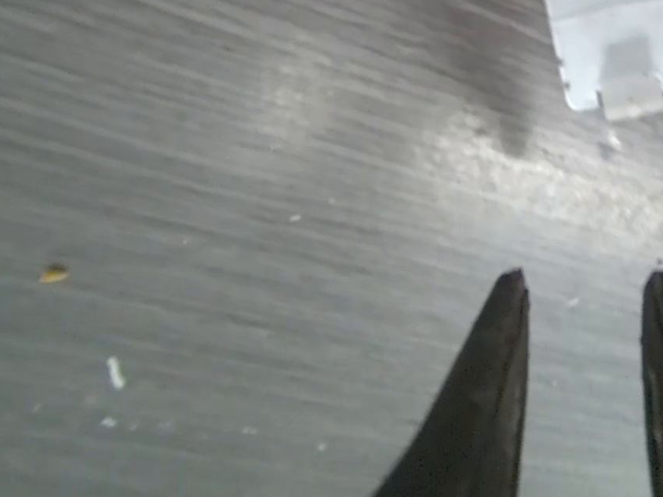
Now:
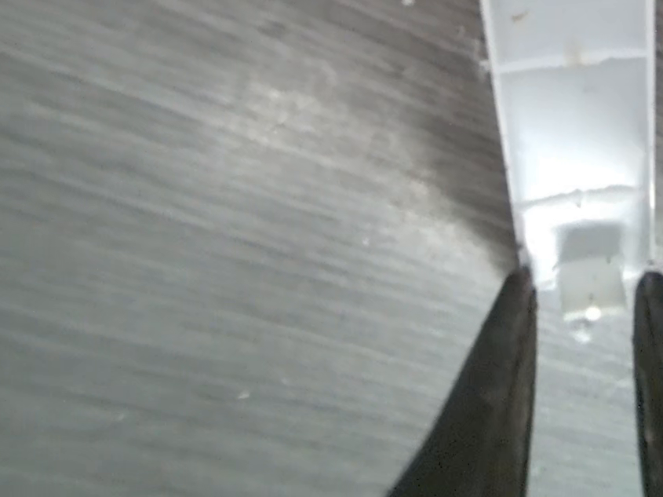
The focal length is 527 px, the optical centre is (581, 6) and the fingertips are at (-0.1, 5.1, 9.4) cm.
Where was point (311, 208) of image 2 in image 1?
[345, 15]
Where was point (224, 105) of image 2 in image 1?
out of view
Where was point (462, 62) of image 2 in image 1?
out of view
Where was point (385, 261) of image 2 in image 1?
[418, 74]
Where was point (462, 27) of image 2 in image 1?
out of view
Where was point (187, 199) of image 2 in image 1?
[231, 9]
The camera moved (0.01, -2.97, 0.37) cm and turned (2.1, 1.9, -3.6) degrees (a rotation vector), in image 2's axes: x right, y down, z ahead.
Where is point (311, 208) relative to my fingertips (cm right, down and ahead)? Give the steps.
In image 1: (345, 15)
Lens distortion: small
Corrected for the turn = (345, 15) rotated by (-2.1, -1.9, 3.6) degrees = (323, 19)
Parallax in y = 19 − 208 = -189 px
Pixels from centre = 19 − 6 = 13 px
Depth = (focal length × move down − pixels from centre × move ahead) / parallax = (527 × (-2.97) − 13 × 0.37) / (-189) = (-1565.19 − 4.81) / (-189) = -1570 / (-189) = 8.3 cm
Right of the camera ≈ -4.3 cm
Down from the camera ≈ 3.0 cm
From the fingertips = (right, down, depth) − fingertips = (-4.3, 3.0, 8.3) − (-0.1, 5.1, 9.4) = (-4.2, -2.1, -1.1) cm
Would the fingertips close on that exact spot? no
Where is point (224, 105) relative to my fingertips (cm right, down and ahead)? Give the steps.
In image 1: out of view, so can't triangulate
Depth ≈ 8.1 cm
Right of the camera = (x − centre x) × depth / focal length = (224 − 581) × 8.1 / 527 = -5.5 cm
Down from the camera = (y − centre y) × depth / focal length = (105 − 6) × 8.1 / 527 = 1.5 cm
From the fingertips = (right, down, depth) − fingertips = (-5.5, 1.5, 8.1) − (-0.1, 5.1, 9.4) = (-5.4, -3.6, -1.3) cm
Would the fingertips close on that exact spot? no
